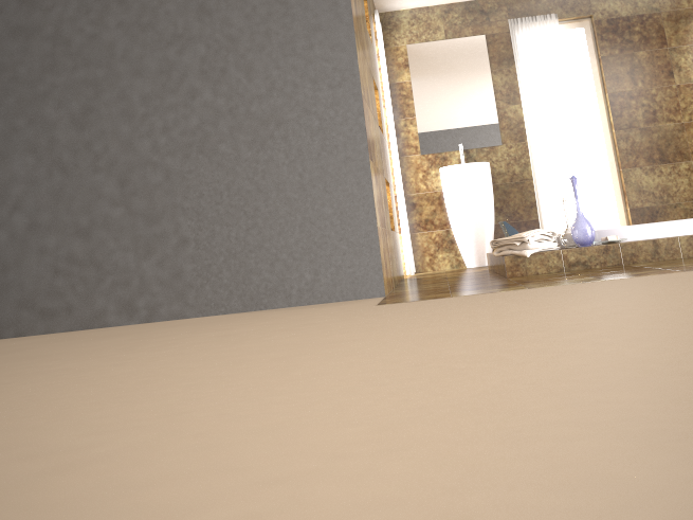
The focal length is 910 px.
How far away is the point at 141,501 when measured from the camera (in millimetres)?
1065

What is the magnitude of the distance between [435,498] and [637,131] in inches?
321

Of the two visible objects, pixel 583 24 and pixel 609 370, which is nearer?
pixel 609 370

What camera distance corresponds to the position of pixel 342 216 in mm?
4960

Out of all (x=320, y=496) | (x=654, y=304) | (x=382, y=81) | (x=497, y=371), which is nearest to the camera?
(x=320, y=496)

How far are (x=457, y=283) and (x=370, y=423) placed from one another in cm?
423

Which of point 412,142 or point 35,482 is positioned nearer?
point 35,482

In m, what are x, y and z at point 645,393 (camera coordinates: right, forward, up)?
(0.41, 1.34, -0.17)

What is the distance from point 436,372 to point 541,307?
1319mm

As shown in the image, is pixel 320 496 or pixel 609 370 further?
pixel 609 370

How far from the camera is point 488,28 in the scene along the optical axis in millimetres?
8636

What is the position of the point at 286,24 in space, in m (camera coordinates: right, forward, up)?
(-0.34, 4.97, 1.28)

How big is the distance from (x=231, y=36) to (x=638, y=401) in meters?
4.11

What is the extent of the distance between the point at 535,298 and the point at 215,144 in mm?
2193

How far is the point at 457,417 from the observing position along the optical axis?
1.33 meters

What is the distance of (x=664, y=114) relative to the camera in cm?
849

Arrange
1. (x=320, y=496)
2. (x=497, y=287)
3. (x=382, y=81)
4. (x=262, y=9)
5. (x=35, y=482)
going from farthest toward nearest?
1. (x=382, y=81)
2. (x=262, y=9)
3. (x=497, y=287)
4. (x=35, y=482)
5. (x=320, y=496)

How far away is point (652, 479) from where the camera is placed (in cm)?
91

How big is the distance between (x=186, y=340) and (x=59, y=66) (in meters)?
2.41

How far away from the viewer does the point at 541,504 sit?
0.88m

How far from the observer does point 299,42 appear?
16.3 feet

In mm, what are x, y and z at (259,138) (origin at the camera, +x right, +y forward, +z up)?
(-474, 4998, 648)

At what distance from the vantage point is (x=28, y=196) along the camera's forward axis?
513cm
